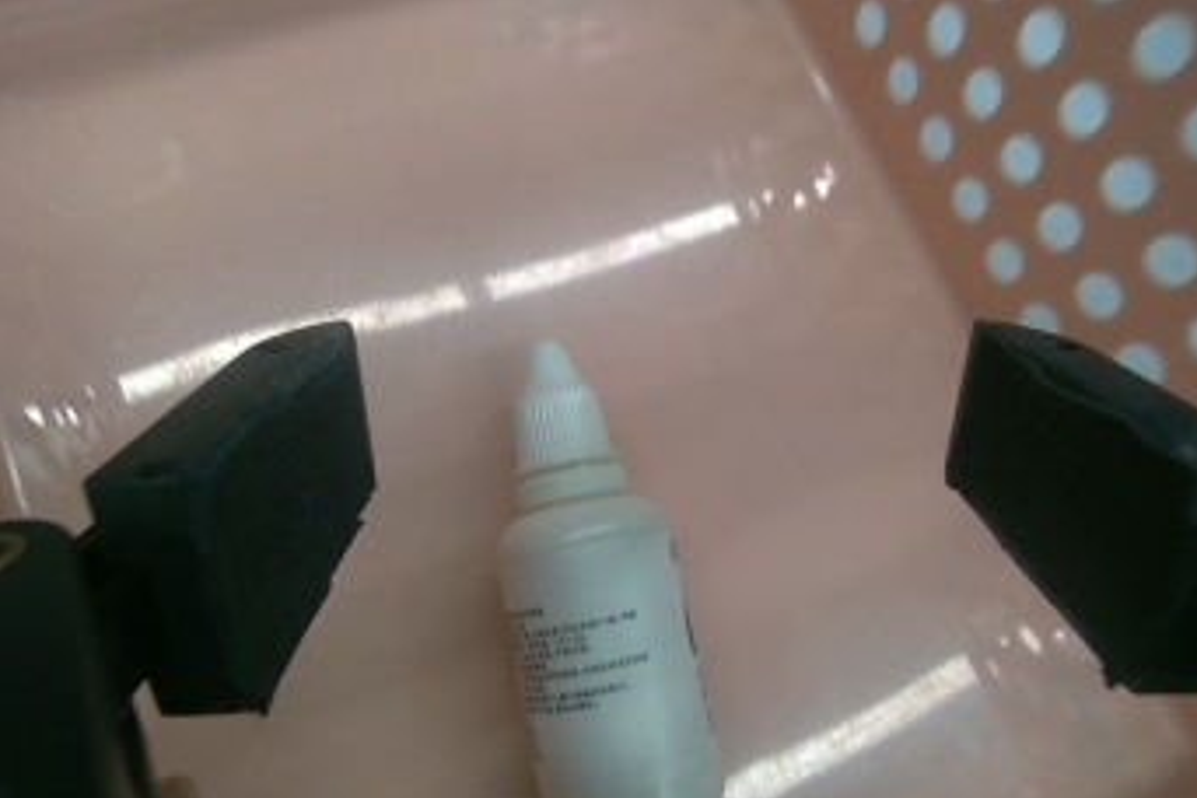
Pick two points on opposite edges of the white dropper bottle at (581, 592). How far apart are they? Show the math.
True size ≈ 3.0 cm
Opposite edges: (506, 606), (682, 574)
Size in pixels = √((682 - 506)² + (606 - 574)²) = 179 px
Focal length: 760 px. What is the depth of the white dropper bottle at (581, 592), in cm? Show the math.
Depth = focal length × true size / size in pixels = 760 × 3.0 / 179 = 12.7 cm
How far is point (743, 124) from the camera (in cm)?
17.8
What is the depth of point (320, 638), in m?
0.141
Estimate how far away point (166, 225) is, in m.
0.152
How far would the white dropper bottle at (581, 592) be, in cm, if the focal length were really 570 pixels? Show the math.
Depth = focal length × true size / size in pixels = 570 × 3.0 / 179 = 9.6 cm
